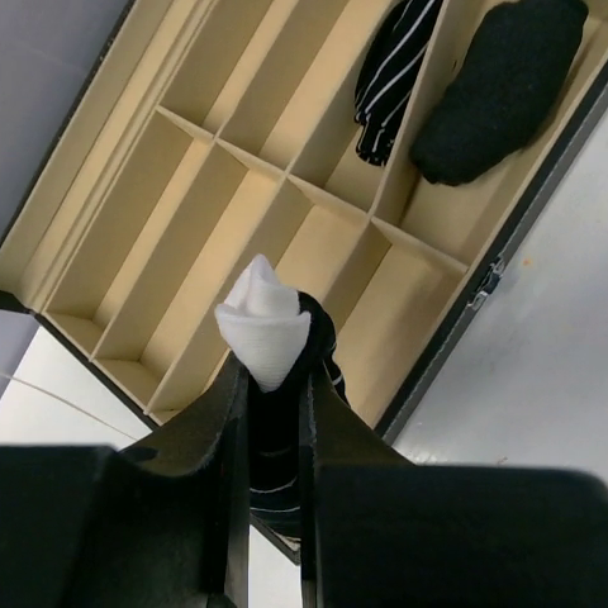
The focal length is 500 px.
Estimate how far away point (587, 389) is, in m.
0.25
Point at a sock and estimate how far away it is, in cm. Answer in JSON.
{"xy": [503, 94], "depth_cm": 24.2}
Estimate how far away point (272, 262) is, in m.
0.32
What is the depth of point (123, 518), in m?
0.04
